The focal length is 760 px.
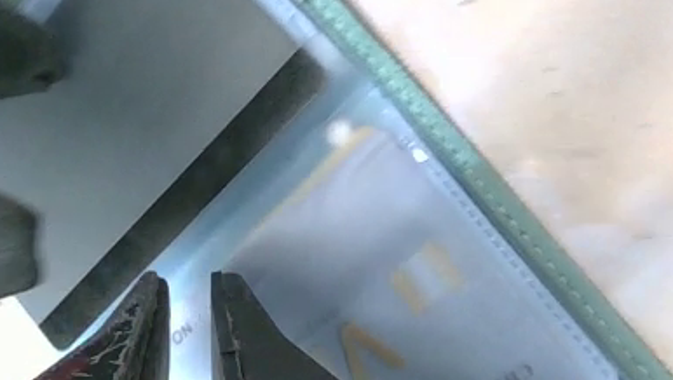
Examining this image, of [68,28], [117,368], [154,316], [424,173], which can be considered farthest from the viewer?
[68,28]

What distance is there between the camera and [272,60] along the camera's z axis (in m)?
0.15

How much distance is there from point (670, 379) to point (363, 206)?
2.27 inches

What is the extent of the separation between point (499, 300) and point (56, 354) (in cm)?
10.6

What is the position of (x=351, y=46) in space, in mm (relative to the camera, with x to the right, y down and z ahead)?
(2, -27, 146)

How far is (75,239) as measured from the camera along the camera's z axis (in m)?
0.17

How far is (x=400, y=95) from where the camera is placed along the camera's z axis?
5.65 inches

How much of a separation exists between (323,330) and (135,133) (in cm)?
5.8

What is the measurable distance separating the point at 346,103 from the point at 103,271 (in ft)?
0.22

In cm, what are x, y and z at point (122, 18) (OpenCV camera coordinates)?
(-4.7, -3.8, 15.9)

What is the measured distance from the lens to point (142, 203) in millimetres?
160

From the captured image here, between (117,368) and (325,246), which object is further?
(325,246)

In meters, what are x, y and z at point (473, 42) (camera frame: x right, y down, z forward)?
(0.024, -0.026, 0.140)

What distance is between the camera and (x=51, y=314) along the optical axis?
17.2 cm

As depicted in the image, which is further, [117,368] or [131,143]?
[131,143]

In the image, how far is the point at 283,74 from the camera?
149 millimetres

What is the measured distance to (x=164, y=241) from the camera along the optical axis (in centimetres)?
16.0

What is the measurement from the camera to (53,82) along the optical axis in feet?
0.50

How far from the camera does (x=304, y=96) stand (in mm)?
148

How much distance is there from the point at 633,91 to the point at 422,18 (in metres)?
0.04

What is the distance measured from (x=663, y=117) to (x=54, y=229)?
124mm

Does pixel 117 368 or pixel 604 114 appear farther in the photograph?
pixel 604 114

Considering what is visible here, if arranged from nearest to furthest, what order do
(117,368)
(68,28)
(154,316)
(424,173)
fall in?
1. (117,368)
2. (154,316)
3. (424,173)
4. (68,28)
